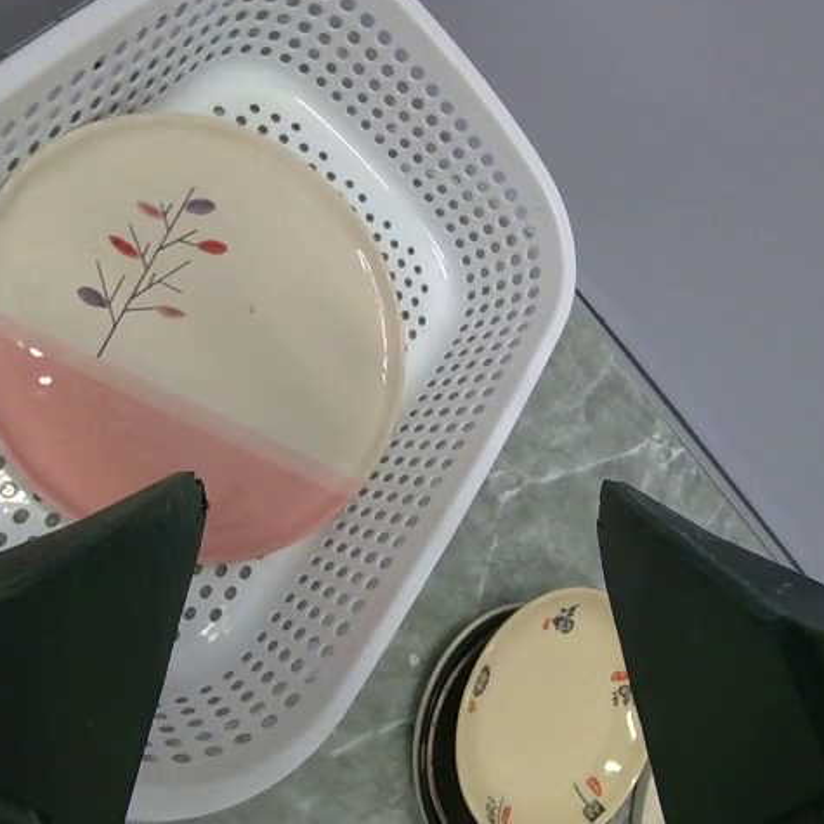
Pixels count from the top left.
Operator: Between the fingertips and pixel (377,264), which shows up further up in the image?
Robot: In the image, pixel (377,264) appears further up.
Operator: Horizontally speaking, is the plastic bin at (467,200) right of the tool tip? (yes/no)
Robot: yes
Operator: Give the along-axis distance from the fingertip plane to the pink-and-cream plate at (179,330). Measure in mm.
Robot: Still 146 millimeters.
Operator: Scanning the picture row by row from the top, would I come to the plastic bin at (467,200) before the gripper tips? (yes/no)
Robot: Yes.
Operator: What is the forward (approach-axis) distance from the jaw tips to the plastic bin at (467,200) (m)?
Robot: It's 0.271 meters.
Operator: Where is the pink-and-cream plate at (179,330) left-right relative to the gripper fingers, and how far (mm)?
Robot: Maybe 111 millimeters left.
